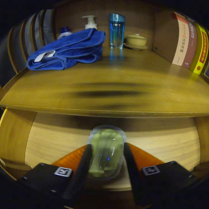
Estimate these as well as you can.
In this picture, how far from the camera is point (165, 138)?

17 cm

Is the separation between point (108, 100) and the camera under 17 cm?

Yes

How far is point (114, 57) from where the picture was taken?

21 cm

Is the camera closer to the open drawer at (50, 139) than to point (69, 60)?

No

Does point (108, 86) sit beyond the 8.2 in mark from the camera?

No

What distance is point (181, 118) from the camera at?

20 cm

